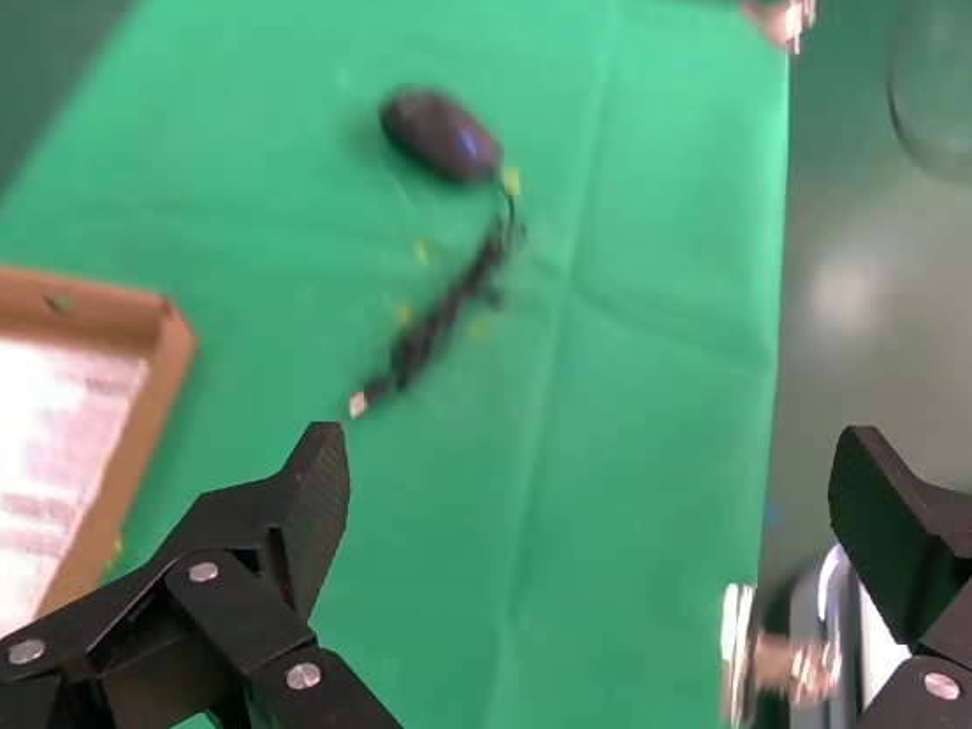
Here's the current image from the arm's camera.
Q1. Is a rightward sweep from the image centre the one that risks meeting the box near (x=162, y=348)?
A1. no

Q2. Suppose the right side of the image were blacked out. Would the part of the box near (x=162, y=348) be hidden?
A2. no

